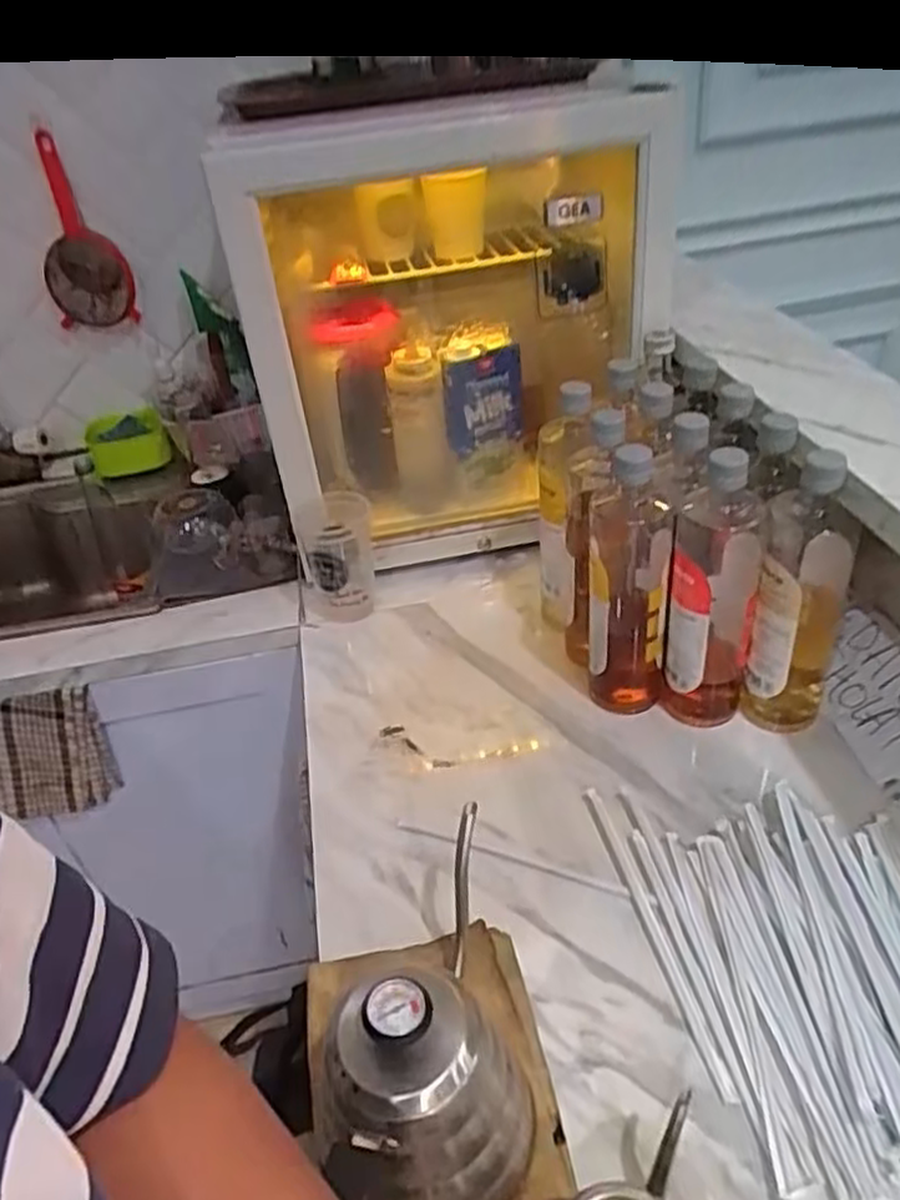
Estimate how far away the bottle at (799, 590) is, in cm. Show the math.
Edges: (824, 449), (783, 733)
Real span ≈ 25.0 cm
Span in pixels = √((824 - 783)² + (733 - 449)²) = 287 px
Focal length ≈ 810 px
Depth = focal length · real span / span in pixels = 810 · 25.0 / 287 = 70.6 cm
